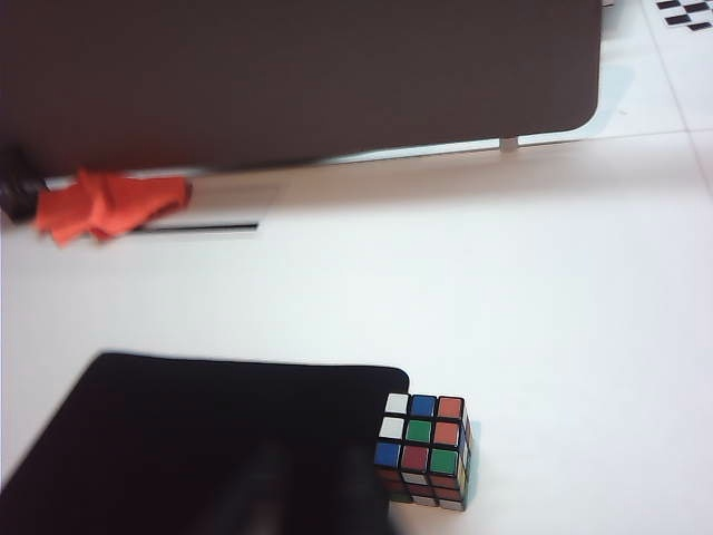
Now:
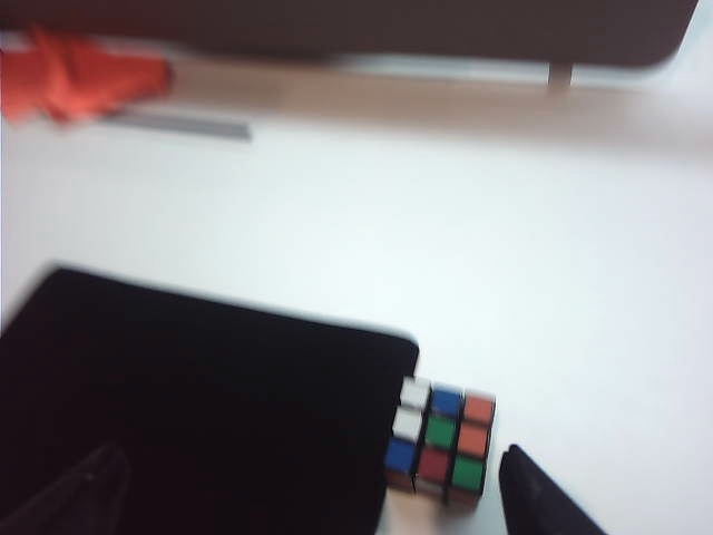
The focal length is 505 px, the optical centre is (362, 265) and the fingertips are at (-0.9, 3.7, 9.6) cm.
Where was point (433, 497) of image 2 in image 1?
[427, 499]
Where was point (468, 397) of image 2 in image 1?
[441, 400]
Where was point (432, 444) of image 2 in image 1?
[413, 442]
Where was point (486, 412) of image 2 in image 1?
[456, 409]
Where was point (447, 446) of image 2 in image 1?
[425, 441]
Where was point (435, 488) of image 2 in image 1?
[419, 479]
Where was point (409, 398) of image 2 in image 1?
[392, 409]
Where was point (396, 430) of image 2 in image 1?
[382, 435]
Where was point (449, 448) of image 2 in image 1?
[427, 442]
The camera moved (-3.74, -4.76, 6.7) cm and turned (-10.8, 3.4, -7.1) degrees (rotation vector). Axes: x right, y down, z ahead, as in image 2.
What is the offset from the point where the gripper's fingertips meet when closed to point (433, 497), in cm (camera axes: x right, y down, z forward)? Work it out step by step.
Match in image 1: (427, 499)
Lens distortion: small
Corrected for the turn = (427, 499) rotated by (10.8, -3.4, 7.1) degrees = (372, 395)
Disparity in y = 395 - 497 = -102 px
Pixels from centre = 395 - 265 = 130 px
Depth = (focal length × move down - pixels from centre × move ahead) / disparity = (505 × (-4.76) - 130 × 6.7) / (-102) = (-2403.8 - 871) / (-102) = -3274.8 / (-102) = 32.1 cm
Right of the camera = (x - centre x) × depth / focal length = (433 - 362) × 32.1 / 505 = 4.5 cm
Down from the camera = (y - centre y) × depth / focal length = (497 - 265) × 32.1 / 505 = 14.7 cm
From the fingertips = (right, down, depth) - fingertips = (4.5, 14.7, 32.1) - (-0.9, 3.7, 9.6) = (5.4, 11.0, 22.5) cm
Would closing now pinch that exact spot? no
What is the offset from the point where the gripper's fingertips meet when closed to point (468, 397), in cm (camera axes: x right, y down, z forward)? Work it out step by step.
Match in image 1: (441, 400)
Lens distortion: small
Corrected for the turn = (441, 400) rotated by (10.8, -3.4, 7.1) degrees = (398, 308)
Disparity in y = 308 - 397 = -89 px
Pixels from centre = 308 - 265 = 43 px
Depth = (focal length × move down - pixels from centre × move ahead) / disparity = (505 × (-4.76) - 43 × 6.7) / (-89) = (-2403.8 - 288.1) / (-89) = -2691.9 / (-89) = 30.2 cm
Right of the camera = (x - centre x) × depth / focal length = (468 - 362) × 30.2 / 505 = 6.3 cm
Down from the camera = (y - centre y) × depth / focal length = (397 - 265) × 30.2 / 505 = 7.9 cm
From the fingertips = (right, down, depth) - fingertips = (6.3, 7.9, 30.2) - (-0.9, 3.7, 9.6) = (7.2, 4.2, 20.6) cm
Would closing now pinch that exact spot? no
